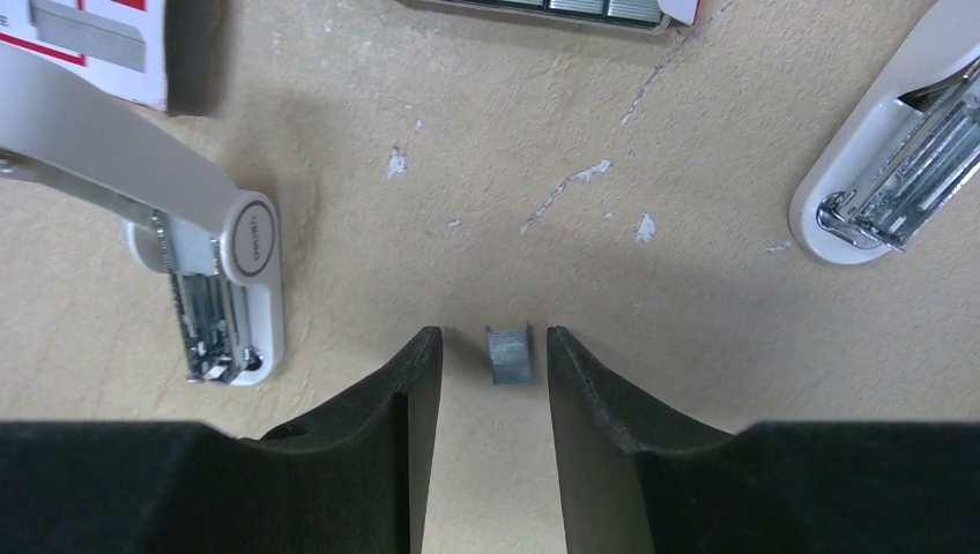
- Tell me which way, left or right, the TCP should go for the small white stapler near (80, 147). Format: JSON
- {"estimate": "left"}
